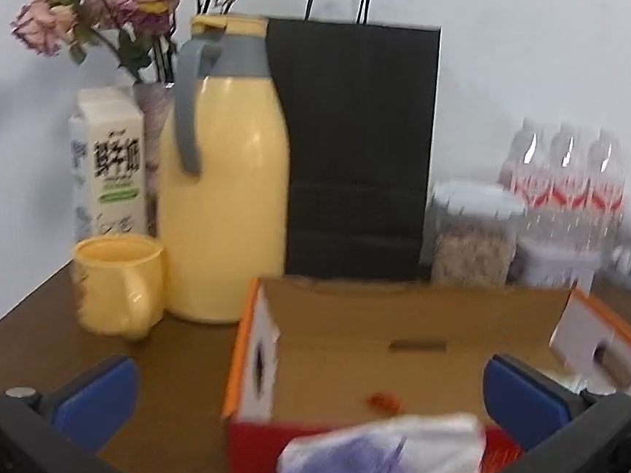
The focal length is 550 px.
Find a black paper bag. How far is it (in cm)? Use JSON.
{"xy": [357, 88], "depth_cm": 63.4}
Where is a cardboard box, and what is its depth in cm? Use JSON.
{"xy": [316, 348], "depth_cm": 51.2}
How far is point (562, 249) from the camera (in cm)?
67.8
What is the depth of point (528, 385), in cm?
11.6
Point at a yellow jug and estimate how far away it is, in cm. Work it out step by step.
Location: (224, 137)
Endpoints: (220, 322), (227, 15)
Size in pixels = sqrt((227 - 220)**2 + (322 - 15)**2) = 307 px
True size ~ 30.9 cm
Depth = focal length * true size / size in pixels = 550 * 30.9 / 307 = 55.4 cm
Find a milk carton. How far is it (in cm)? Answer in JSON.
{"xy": [106, 121], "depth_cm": 58.4}
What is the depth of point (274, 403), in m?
0.422
